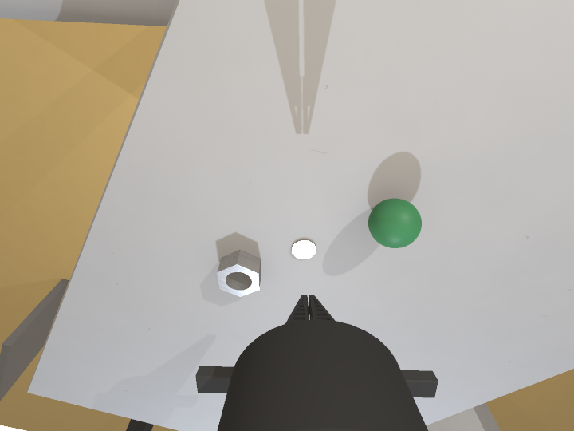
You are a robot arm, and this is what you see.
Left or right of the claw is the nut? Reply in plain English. For the nut, it's left.
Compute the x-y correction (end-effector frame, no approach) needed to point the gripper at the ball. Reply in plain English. Move the gripper 0.064 metres to the right and 0.043 metres up.
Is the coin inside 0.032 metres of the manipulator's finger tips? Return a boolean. False
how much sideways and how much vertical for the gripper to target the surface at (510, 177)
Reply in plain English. Slide 0.162 metres to the right and 0.072 metres up.
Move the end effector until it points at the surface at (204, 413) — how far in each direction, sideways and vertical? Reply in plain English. Translate 0.162 metres to the left and 0.361 metres down.
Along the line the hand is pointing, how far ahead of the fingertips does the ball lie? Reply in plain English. Roughly 0.032 metres ahead of the tips.
